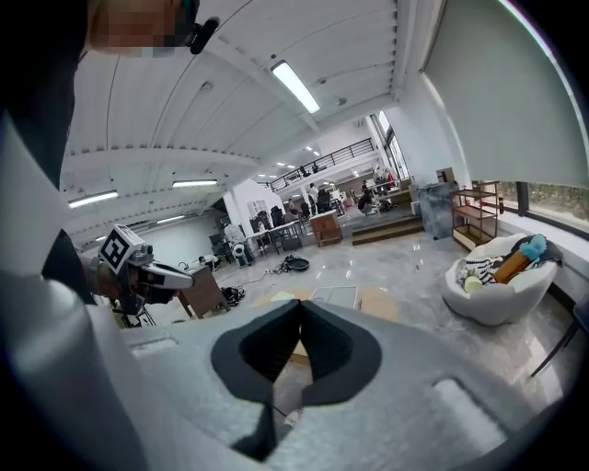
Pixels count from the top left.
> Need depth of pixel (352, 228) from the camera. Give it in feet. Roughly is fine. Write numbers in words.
Eleven feet.
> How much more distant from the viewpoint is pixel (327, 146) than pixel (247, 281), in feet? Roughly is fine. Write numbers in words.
Eight feet.
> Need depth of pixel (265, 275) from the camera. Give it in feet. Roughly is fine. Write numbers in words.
Nine feet.
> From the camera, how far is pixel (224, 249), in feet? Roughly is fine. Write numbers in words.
Seventeen feet.
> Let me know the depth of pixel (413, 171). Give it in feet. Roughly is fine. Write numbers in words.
Nine feet.
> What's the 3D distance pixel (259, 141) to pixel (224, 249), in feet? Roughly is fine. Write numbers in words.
Thirteen feet.
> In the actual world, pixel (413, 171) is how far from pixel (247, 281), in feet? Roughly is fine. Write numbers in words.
Sixteen feet.
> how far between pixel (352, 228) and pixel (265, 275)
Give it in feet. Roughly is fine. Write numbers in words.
Eight feet.
